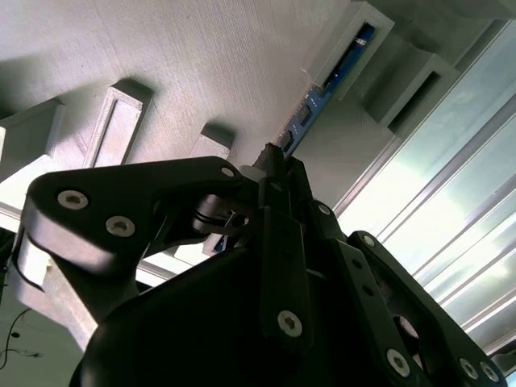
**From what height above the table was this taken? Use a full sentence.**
The camera is 162 millimetres above the table.

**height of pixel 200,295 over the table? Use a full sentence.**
Pixel 200,295 is 115 millimetres above the table.

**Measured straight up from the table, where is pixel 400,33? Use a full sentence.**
Relative to the table, the height of pixel 400,33 is 0 millimetres.

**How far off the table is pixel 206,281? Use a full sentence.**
Relative to the table, the height of pixel 206,281 is 110 millimetres.

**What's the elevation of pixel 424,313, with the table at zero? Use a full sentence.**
Relative to the table, the height of pixel 424,313 is 103 millimetres.

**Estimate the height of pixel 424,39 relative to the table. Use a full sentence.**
Measured up from the table, pixel 424,39 is at 0 millimetres.

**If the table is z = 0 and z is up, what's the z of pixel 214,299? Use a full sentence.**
Pixel 214,299 is 115 millimetres above the table.

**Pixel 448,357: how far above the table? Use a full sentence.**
Relative to the table, the height of pixel 448,357 is 118 millimetres.

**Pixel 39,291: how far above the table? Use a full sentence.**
Measured up from the table, pixel 39,291 is at 112 millimetres.

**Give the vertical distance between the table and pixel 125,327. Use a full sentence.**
Measured up from the table, pixel 125,327 is at 127 millimetres.

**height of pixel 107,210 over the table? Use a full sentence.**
Relative to the table, the height of pixel 107,210 is 101 millimetres.

